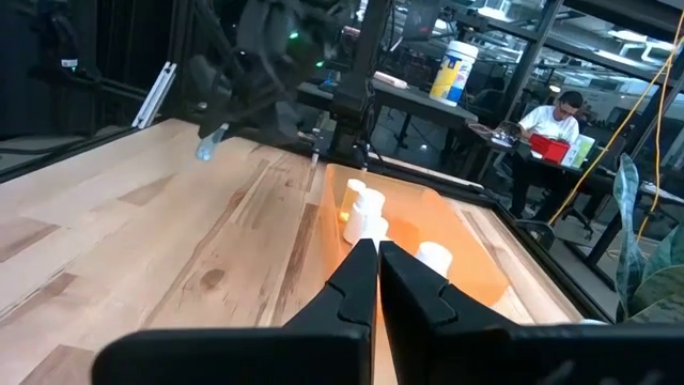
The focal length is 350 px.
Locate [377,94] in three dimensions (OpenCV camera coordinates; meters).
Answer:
(0.104, -0.341, 1.197)

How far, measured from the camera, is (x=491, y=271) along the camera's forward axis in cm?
38.9

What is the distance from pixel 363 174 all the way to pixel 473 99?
10.432ft

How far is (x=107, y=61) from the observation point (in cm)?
212.0

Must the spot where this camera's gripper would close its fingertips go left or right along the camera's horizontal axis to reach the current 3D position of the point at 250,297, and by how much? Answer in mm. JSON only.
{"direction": "left", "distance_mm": 102}

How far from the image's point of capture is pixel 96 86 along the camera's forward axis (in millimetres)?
708

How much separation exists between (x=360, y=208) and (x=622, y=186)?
268 millimetres

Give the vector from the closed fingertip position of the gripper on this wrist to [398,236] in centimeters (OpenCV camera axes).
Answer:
(6.6, 4.8, 41.6)

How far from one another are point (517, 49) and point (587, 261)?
2.007 m

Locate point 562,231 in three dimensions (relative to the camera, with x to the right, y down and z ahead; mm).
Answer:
(2021, 361, 3228)

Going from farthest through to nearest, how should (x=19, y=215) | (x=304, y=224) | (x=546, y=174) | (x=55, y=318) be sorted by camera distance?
(x=546, y=174)
(x=304, y=224)
(x=19, y=215)
(x=55, y=318)

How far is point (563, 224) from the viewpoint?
325.8 centimetres

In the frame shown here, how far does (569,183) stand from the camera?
8.928 ft

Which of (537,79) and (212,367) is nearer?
(212,367)

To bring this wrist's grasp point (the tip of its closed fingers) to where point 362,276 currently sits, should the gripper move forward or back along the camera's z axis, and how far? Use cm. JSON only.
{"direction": "back", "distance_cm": 3.2}

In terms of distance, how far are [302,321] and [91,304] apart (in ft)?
0.953

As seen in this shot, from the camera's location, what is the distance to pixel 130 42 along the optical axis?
6.836 feet

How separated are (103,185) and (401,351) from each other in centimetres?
46.3

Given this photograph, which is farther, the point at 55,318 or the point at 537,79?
the point at 537,79

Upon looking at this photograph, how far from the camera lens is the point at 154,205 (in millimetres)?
411

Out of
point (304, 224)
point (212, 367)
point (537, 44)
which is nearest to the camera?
point (212, 367)

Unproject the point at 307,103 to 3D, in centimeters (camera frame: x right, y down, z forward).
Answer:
(-13.2, -29.4, 113.3)

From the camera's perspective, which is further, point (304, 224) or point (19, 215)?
point (304, 224)

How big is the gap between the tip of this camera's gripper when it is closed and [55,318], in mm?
273

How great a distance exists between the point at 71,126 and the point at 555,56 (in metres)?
3.858

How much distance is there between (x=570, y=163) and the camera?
2.375 metres

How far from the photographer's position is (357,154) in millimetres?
774
